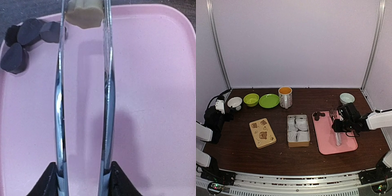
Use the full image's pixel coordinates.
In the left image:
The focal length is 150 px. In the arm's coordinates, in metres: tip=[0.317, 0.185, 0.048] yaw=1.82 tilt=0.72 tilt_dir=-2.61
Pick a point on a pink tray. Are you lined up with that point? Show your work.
Pink tray: at (151, 92)
Spot straight below the gripper: (93, 158)
Gap right in the picture ≈ 0.055 m
Gap up in the picture ≈ 0.056 m
Picture right, in the arm's axes = (cos(yaw), sin(yaw)) = (cos(1.82), sin(1.82)) = (-0.247, 0.969)
Picture up, in the arm's axes = (-sin(yaw), cos(yaw)) = (-0.969, -0.247)
Move = gap right × picture right + gap up × picture up = 0.055 × (-0.247, 0.969) + 0.056 × (-0.969, -0.247) = (-0.068, 0.039) m
New position = tip + move = (0.317, 0.185) + (-0.068, 0.039) = (0.249, 0.224) m
Distance to move = √((-0.068)² + 0.039²) = 0.078 m
Lined up (within 0.02 m)? 0.078 ≥ 0.02, so no
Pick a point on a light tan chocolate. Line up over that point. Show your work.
Light tan chocolate: at (84, 11)
Spot straight below the gripper: (93, 158)
Gap right in the picture ≈ 0.007 m, ignoring height (the point only appears left of the landing spot because of the viewpoint)
Gap up in the picture ≈ 0.107 m
Picture right, in the arm's axes = (cos(yaw), sin(yaw)) = (cos(1.82), sin(1.82)) = (-0.247, 0.969)
Picture up, in the arm's axes = (-sin(yaw), cos(yaw)) = (-0.969, -0.247)
Move = gap right × picture right + gap up × picture up = 0.007 × (-0.247, 0.969) + 0.107 × (-0.969, -0.247) = (-0.105, -0.020) m
New position = tip + move = (0.317, 0.185) + (-0.105, -0.020) = (0.212, 0.165) m
Distance to move = √((-0.105)² + (-0.020)²) = 0.107 m
Lined up before moving (within 0.02 m)? 0.107 ≥ 0.02, so no
